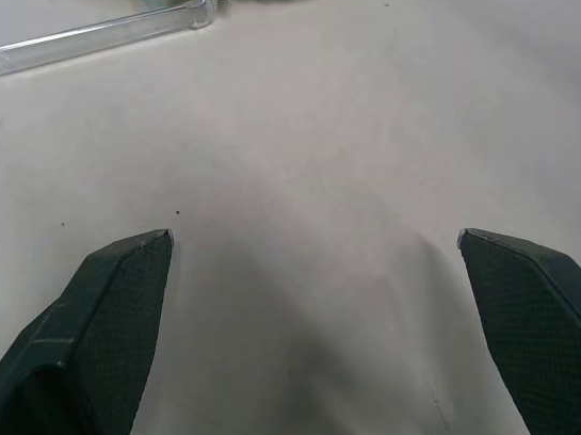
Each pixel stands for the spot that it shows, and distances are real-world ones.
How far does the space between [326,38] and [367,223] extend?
8.7 cm

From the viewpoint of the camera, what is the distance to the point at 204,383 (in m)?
0.092

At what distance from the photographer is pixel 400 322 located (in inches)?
4.11

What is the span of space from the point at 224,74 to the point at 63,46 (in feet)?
0.188

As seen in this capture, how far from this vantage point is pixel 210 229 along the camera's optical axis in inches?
4.55

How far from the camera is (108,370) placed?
0.065m

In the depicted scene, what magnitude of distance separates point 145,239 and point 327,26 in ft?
0.418

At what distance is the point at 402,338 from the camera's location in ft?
0.335

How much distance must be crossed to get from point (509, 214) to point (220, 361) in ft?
0.306

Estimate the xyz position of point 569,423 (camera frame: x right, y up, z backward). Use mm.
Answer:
(43, -31, -63)

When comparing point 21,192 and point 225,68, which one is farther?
point 225,68

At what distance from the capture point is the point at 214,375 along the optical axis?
0.093 metres

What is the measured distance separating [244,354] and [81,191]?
66 mm

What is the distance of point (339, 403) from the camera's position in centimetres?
9.3

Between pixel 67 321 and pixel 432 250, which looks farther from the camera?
pixel 432 250

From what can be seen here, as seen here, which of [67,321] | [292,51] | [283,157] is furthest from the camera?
[292,51]

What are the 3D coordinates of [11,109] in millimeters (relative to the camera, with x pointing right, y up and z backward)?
(-90, 35, -133)

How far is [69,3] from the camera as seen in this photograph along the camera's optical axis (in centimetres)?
15.6

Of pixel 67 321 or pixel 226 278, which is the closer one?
pixel 67 321

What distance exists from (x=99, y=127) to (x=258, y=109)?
0.051 meters

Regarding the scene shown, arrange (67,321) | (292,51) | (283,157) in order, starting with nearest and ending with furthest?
(67,321)
(283,157)
(292,51)

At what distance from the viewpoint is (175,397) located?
90 millimetres

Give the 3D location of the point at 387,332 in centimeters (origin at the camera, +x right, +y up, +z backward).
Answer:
(2.4, -2.8, -10.3)
